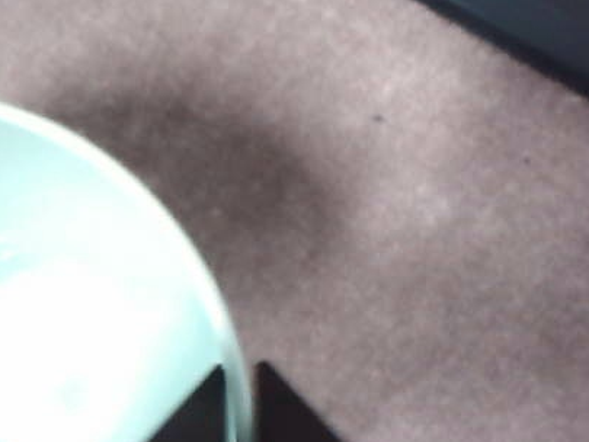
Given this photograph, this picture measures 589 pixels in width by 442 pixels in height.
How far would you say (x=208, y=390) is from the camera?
0.349 feet

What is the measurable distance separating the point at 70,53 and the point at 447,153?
9.6cm

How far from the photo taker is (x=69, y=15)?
0.539ft

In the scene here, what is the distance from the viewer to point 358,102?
0.516 ft

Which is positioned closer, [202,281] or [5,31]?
[202,281]

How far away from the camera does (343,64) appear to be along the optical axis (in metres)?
0.158

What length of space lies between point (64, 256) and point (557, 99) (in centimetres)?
11.8

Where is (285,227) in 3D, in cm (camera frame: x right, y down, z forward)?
(-0.2, 0.2, 15.8)

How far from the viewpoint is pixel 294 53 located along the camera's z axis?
159 mm

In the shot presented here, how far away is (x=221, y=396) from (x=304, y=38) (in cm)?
9.1

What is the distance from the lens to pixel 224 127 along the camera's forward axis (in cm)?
16.0

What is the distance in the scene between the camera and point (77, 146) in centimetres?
10.4

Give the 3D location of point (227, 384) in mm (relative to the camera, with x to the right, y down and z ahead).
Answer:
(-10, 25, 100)

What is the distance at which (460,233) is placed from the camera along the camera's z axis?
0.154 m

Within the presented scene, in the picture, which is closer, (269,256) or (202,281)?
(202,281)

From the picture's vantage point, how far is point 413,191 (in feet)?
0.510

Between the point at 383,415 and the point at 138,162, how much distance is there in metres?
0.085

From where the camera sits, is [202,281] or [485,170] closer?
[202,281]

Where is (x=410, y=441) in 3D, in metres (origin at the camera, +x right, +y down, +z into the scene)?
(0.027, 0.051, 0.154)

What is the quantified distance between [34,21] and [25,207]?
0.057 metres
